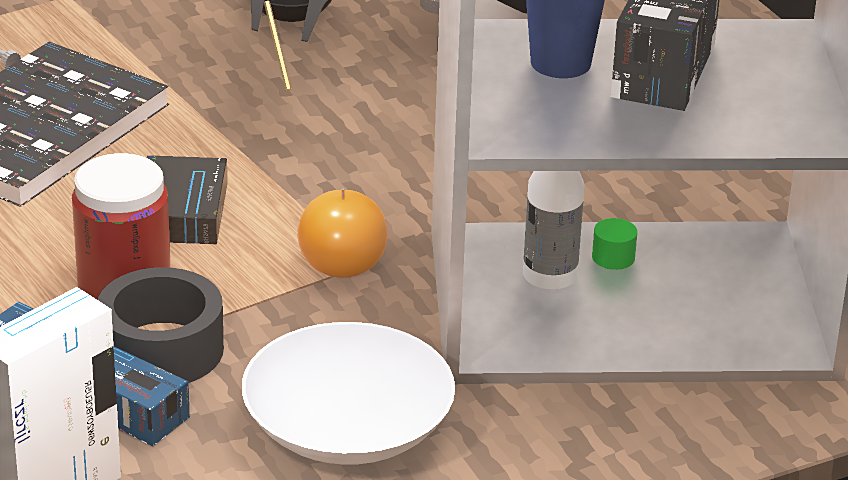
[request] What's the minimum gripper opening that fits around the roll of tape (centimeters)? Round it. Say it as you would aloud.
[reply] Eleven centimetres.
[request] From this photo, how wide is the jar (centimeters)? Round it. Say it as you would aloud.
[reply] Eight centimetres.
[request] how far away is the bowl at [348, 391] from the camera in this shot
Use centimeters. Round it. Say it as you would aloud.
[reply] One hundred ninety-eight centimetres.
